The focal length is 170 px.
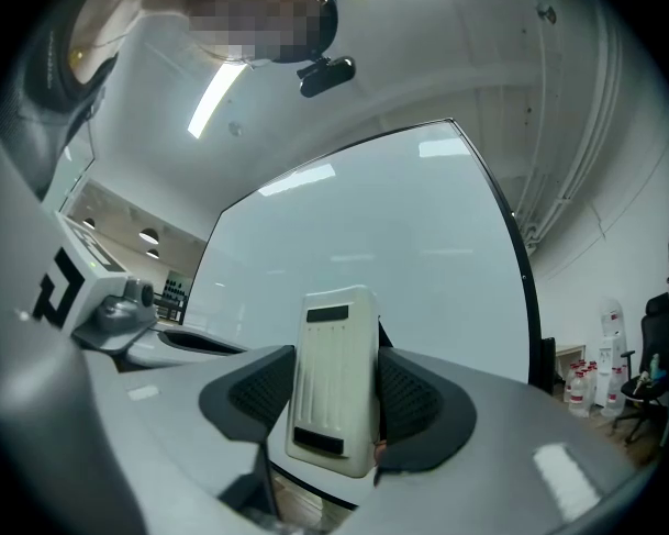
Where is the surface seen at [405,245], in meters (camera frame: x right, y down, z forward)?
(0.123, -0.038, 0.272)

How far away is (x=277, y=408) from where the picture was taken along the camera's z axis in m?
0.069

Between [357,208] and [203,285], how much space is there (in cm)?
74.8

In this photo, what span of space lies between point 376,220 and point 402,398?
30.9cm

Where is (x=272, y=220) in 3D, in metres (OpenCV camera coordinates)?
(-0.206, -0.158, 0.526)

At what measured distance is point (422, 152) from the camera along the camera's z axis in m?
0.334

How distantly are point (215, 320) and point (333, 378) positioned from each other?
1.927 ft

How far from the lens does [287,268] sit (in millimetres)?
396

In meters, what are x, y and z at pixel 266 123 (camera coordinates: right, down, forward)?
(-0.723, -1.518, 1.359)

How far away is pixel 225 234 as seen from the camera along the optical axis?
2.367ft

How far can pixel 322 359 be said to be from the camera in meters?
0.090

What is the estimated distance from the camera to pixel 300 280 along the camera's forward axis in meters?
0.360

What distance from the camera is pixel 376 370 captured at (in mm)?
85

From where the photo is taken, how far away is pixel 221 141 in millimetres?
1429

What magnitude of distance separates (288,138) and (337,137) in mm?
542

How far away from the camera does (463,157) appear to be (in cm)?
27.3

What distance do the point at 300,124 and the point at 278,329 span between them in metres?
1.961

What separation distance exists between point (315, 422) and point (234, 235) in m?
0.753

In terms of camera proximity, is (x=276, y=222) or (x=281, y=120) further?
(x=281, y=120)

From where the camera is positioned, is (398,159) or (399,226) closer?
(399,226)

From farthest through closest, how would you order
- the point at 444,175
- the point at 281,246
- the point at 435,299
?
1. the point at 281,246
2. the point at 444,175
3. the point at 435,299

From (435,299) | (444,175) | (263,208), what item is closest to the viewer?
(435,299)

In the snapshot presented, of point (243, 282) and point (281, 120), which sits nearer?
point (243, 282)
